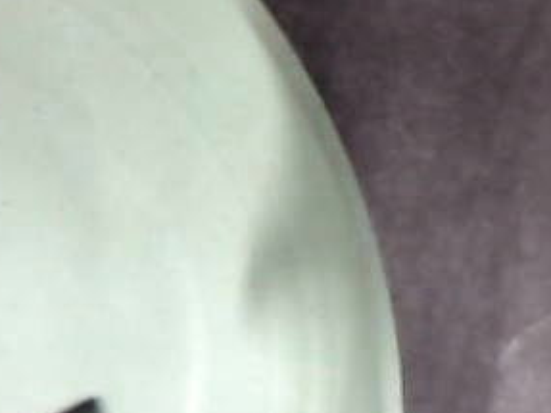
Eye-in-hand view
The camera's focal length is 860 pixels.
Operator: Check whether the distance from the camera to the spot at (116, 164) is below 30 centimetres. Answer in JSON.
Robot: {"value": true}
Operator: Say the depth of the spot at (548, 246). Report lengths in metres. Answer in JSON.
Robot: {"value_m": 0.137}
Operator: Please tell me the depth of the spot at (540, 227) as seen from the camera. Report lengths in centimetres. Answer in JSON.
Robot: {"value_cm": 13.7}
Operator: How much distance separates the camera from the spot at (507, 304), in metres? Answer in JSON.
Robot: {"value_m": 0.142}
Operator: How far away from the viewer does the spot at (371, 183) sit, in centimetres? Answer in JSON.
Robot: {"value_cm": 14.7}
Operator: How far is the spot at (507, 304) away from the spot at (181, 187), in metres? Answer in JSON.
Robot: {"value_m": 0.062}
